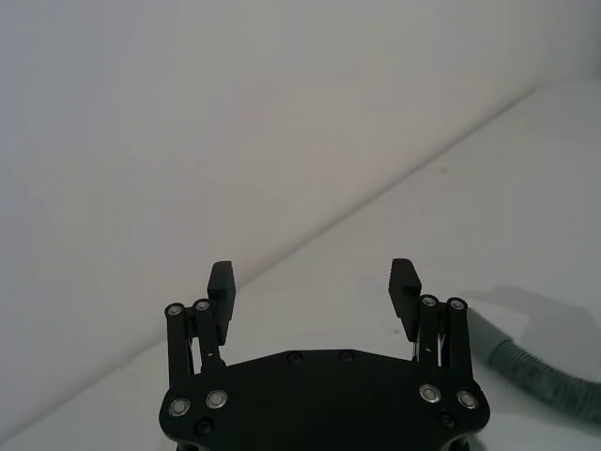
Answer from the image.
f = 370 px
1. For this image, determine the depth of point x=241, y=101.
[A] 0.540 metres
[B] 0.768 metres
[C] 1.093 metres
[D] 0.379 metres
[D] 0.379 metres
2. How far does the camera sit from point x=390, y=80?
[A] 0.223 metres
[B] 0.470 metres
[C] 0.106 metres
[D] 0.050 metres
[B] 0.470 metres
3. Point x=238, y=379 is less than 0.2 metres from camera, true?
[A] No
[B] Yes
[B] Yes
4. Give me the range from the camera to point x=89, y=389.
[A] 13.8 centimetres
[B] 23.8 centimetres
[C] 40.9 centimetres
[C] 40.9 centimetres
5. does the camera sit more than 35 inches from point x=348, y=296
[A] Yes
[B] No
[B] No
